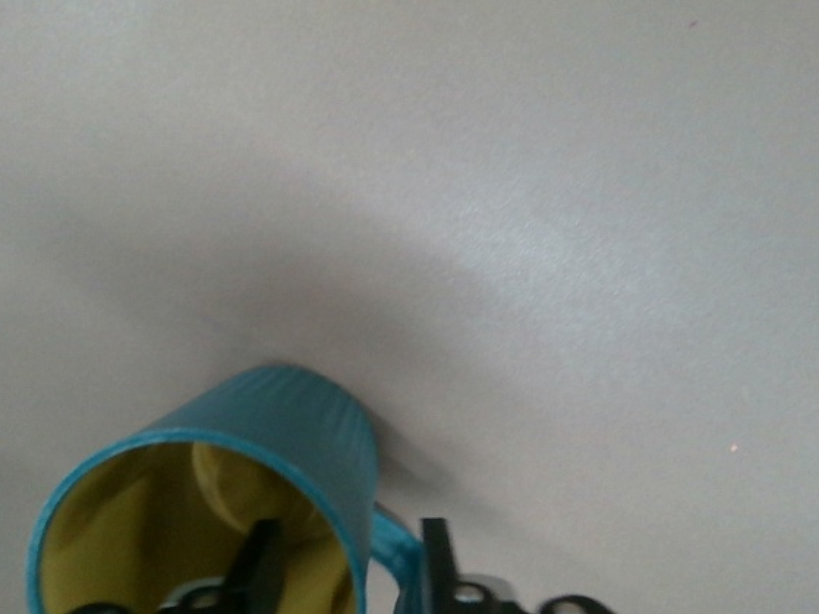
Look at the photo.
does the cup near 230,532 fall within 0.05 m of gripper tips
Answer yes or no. no
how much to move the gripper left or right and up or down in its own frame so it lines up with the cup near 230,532 0.050 m left, 0.021 m down
